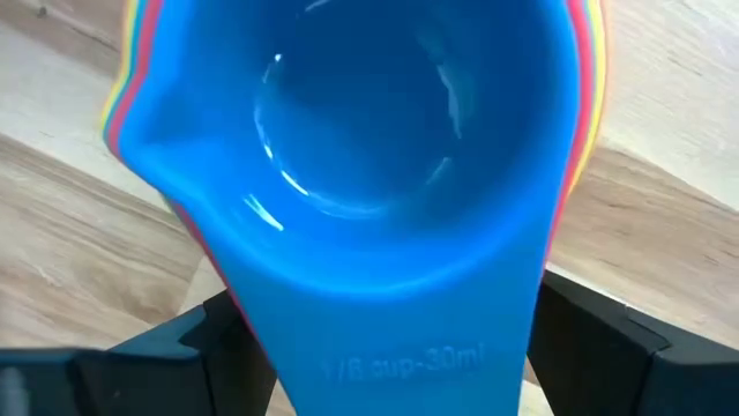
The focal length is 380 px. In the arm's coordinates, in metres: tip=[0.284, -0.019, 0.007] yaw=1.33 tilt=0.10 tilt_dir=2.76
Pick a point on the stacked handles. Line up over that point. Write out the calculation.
Stacked handles: at (393, 346)
Where the gripper would land: (406, 276)
Offset right in the picture ≈ -0.007 m
Offset up in the picture ≈ 0.009 m (measured in the arm's xy plane; from this camera angle, the point appears below the landing spot)
Picture right, in the arm's axes = (cos(yaw), sin(yaw)) = (cos(1.33), sin(1.33)) = (0.238, 0.971)
Picture up, in the arm's axes = (-sin(yaw), cos(yaw)) = (-0.971, 0.238)
Move = offset right × picture right + offset up × picture up = -0.007 × (0.238, 0.971) + 0.009 × (-0.971, 0.238) = (-0.010, -0.005) m
New position = tip + move = (0.284, -0.019) + (-0.010, -0.005) = (0.274, -0.024) m
Distance to move = √((-0.010)² + (-0.005)²) = 0.011 m
Lined up before the move (within 0.02 m)? 0.011 < 0.02, so yes
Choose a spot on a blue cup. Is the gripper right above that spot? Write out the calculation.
Blue cup: at (359, 150)
Where the gripper would land: (406, 276)
Offset right in the picture ≈ -0.013 m
Offset up in the picture ≈ 0.036 m
Picture right, in the arm's axes = (cos(yaw), sin(yaw)) = (cos(1.33), sin(1.33)) = (0.238, 0.971)
Picture up, in the arm's axes = (-sin(yaw), cos(yaw)) = (-0.971, 0.238)
Move = offset right × picture right + offset up × picture up = -0.013 × (0.238, 0.971) + 0.036 × (-0.971, 0.238) = (-0.038, -0.004) m
New position = tip + move = (0.284, -0.019) + (-0.038, -0.004) = (0.246, -0.023) m
Distance to move = √((-0.038)² + (-0.004)²) = 0.038 m
Lined up (within 0.02 m)? 0.038 ≥ 0.02, so no
